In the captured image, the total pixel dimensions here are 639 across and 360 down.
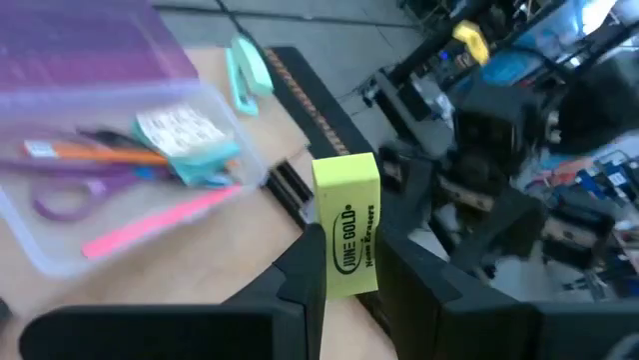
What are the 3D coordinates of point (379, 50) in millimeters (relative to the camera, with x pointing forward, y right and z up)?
(3670, 659, 1507)

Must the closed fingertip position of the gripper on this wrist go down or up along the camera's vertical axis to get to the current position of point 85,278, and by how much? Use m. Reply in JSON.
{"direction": "down", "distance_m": 0.085}

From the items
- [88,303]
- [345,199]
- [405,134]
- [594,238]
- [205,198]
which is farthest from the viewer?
[405,134]

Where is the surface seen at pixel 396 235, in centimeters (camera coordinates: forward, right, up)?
(9.5, 2.2, -1.5)

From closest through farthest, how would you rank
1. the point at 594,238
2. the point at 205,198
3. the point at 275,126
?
the point at 594,238 < the point at 205,198 < the point at 275,126

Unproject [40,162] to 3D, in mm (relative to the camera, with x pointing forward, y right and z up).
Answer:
(230, -203, 15)

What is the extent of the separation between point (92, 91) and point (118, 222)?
0.373 feet

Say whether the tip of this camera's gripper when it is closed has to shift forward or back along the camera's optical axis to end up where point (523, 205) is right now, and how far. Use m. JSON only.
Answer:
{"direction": "forward", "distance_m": 0.111}

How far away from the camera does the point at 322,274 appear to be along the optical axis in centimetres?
8.5

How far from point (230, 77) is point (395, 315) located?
0.438 metres

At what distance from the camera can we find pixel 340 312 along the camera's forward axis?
57.1 centimetres

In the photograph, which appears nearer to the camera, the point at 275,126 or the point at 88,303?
the point at 88,303

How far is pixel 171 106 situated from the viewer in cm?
33.3

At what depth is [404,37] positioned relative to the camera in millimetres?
4029

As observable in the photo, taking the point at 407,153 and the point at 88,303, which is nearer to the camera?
the point at 407,153

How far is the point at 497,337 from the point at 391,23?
177.59 inches

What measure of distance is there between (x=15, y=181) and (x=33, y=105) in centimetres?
5.7

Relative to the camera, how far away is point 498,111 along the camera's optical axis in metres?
0.228

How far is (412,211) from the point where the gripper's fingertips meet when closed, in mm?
163

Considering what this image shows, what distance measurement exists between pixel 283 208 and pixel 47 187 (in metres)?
0.399

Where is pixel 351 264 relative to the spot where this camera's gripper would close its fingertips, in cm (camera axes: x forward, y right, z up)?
(0.0, 0.0, -0.9)

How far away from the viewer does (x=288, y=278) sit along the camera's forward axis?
0.224ft

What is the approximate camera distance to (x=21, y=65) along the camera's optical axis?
267mm

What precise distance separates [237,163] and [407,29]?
4476 mm

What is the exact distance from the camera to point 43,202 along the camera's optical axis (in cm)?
22.4

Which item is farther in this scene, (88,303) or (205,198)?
(88,303)

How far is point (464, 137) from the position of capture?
0.858ft
